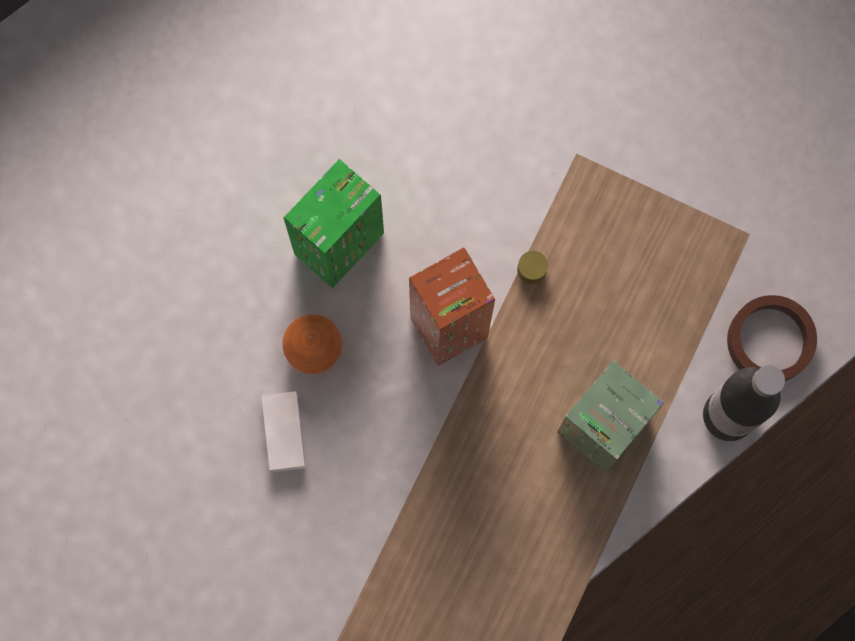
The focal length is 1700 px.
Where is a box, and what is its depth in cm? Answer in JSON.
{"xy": [609, 416], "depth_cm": 181.5}
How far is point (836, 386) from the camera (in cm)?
288.2
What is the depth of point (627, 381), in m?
1.823
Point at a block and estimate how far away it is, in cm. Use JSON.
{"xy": [283, 431], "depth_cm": 190.5}
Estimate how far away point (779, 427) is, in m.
2.866
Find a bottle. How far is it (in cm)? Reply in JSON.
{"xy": [744, 402], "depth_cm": 176.6}
